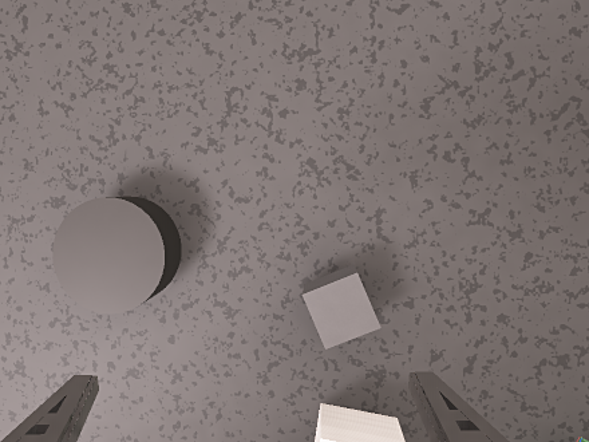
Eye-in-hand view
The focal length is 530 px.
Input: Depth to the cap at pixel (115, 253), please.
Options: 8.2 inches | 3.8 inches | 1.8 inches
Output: 8.2 inches
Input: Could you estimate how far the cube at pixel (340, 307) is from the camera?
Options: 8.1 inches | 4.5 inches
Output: 8.1 inches
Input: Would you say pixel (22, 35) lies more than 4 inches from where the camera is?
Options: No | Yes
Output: Yes
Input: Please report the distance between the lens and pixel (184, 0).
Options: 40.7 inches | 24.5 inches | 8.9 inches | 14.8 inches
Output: 8.9 inches
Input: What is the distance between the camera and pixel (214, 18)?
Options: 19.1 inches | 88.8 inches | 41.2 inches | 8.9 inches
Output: 8.9 inches
